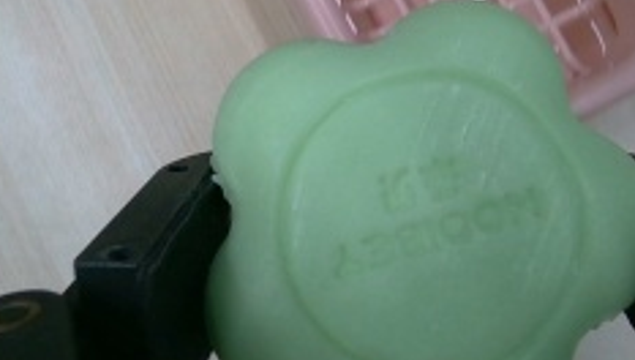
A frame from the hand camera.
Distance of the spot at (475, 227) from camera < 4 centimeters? no
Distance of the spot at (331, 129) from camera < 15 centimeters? yes
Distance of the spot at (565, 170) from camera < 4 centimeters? no
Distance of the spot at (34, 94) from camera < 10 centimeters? no
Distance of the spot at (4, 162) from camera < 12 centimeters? no
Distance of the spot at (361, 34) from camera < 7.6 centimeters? no
